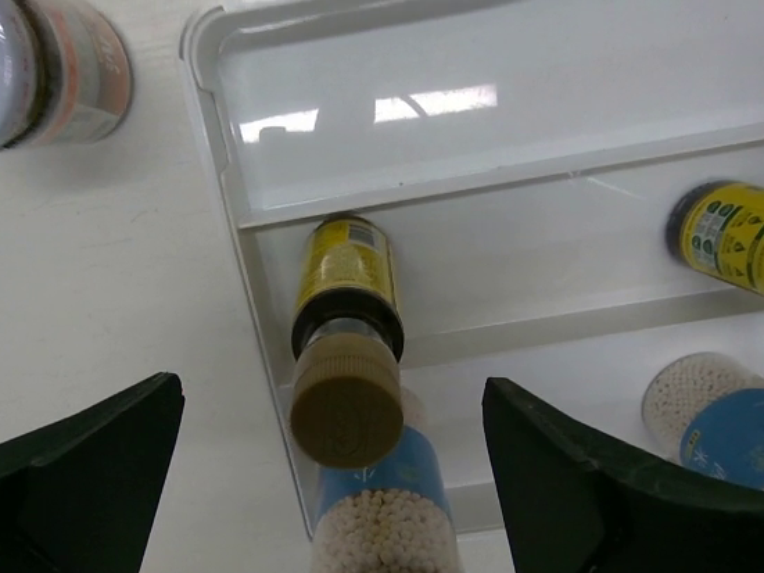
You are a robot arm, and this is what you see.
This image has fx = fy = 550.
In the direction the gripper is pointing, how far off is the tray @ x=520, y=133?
Approximately 147 mm
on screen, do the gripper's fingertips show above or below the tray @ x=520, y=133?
Below
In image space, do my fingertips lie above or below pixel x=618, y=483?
Above
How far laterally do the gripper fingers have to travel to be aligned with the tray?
Right: 84 mm
